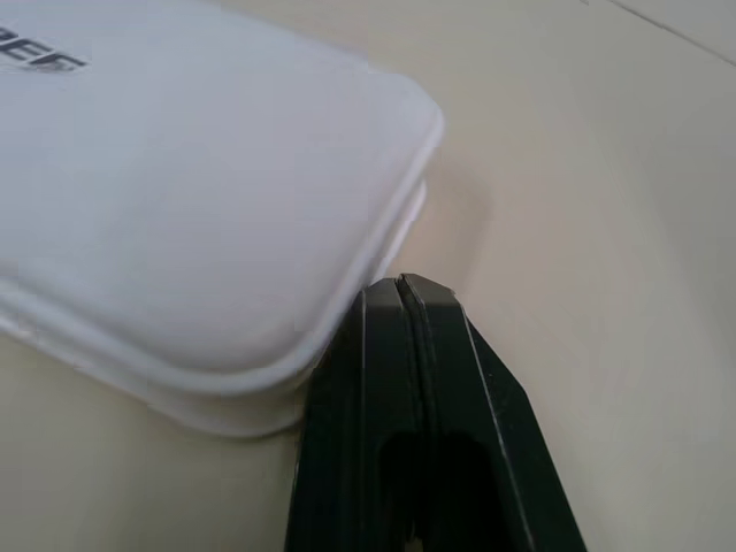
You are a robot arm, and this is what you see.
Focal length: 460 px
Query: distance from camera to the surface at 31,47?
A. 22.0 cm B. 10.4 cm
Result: B. 10.4 cm
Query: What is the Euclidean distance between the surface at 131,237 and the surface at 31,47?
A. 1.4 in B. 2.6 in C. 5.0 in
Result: B. 2.6 in
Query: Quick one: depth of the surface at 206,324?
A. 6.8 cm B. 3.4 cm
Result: A. 6.8 cm
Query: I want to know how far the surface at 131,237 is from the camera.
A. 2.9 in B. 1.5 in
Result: A. 2.9 in
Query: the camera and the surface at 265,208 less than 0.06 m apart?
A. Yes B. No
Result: B. No
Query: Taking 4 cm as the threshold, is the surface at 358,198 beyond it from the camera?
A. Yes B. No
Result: A. Yes
